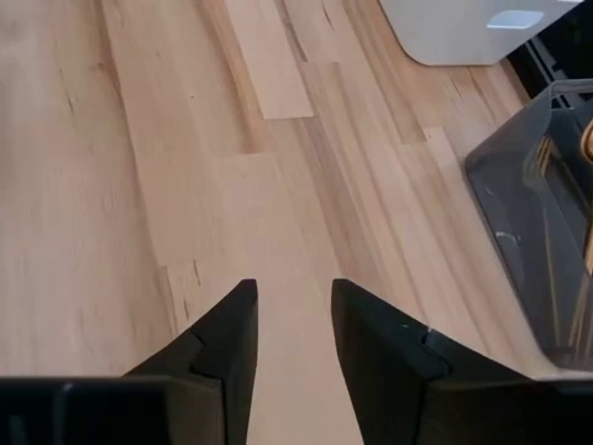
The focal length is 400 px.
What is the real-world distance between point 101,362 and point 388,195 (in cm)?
21.7

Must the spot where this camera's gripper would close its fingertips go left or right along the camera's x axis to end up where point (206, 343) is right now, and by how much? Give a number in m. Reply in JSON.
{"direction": "left", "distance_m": 0.017}

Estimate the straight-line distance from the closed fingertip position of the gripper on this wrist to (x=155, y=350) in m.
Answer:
0.128

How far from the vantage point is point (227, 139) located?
267mm

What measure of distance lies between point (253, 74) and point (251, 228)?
12.3 centimetres

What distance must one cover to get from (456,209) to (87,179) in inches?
10.40

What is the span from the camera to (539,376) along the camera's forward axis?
0.291 meters

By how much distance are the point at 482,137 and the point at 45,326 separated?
0.362 m

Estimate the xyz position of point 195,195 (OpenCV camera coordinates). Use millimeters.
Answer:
(-62, -16, 244)

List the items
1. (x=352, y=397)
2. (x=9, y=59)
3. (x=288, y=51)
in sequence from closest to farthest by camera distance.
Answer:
(x=352, y=397) < (x=9, y=59) < (x=288, y=51)

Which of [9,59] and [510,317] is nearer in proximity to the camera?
[9,59]

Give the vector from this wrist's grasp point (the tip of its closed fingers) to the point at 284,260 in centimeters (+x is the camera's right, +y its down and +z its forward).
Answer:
(-0.9, 0.4, 14.1)

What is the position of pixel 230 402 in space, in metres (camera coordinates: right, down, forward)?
(-0.010, 0.027, 0.058)

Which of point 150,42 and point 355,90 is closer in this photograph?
point 150,42

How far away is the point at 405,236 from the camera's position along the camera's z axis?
0.293m

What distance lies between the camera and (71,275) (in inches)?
7.87

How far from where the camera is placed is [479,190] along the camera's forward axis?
33.1cm

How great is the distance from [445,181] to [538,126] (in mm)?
72

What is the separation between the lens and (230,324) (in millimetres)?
76

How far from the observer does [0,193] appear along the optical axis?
0.201m

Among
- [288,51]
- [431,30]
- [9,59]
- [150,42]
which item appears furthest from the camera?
[431,30]

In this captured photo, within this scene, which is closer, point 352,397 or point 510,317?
point 352,397

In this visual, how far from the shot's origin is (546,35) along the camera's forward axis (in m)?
0.429

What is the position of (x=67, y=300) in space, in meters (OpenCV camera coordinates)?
(-0.117, 0.040, 0.195)

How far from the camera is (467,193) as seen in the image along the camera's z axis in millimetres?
334

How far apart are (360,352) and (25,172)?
212 millimetres

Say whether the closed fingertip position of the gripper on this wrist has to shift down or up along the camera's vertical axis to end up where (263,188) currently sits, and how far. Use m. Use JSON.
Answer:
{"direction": "up", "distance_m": 0.041}
